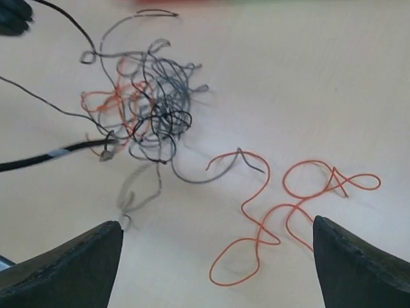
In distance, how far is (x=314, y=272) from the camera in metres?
0.361

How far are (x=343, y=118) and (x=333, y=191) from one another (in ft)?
0.269

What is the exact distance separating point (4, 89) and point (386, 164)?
0.461m

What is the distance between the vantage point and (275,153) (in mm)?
393

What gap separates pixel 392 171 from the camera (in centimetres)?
36.7

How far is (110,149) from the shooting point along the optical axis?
0.427 m

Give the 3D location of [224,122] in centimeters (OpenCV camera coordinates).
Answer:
(2.3, -3.5, 40.9)

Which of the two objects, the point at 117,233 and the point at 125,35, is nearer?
the point at 117,233

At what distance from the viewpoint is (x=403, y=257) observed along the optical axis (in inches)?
13.74

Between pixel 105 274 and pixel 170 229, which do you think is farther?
pixel 170 229

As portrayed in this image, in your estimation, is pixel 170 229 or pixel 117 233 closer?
pixel 117 233

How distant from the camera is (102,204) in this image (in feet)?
1.362

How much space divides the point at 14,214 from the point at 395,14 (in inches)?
19.53

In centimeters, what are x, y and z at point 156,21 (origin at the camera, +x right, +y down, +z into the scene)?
(-5.8, -15.9, 44.8)

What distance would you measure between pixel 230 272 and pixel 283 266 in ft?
0.186

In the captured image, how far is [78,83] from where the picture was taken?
1.476 ft

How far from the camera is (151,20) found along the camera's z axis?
1.474 ft
